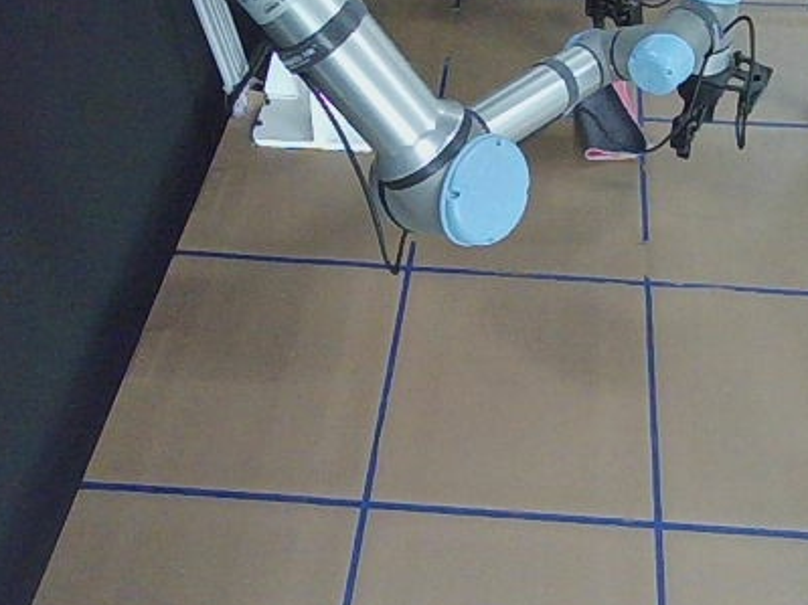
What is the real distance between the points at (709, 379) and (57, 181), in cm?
99.6
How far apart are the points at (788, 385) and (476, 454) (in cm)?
48.1
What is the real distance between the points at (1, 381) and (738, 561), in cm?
100.0
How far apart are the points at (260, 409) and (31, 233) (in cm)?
38.9
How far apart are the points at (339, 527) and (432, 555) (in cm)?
13.3
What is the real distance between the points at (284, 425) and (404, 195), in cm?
48.7
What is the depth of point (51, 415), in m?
1.126
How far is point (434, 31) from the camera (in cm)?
162.8
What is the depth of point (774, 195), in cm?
135.3
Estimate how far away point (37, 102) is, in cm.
100.5
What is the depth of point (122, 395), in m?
1.121
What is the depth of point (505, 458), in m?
1.062
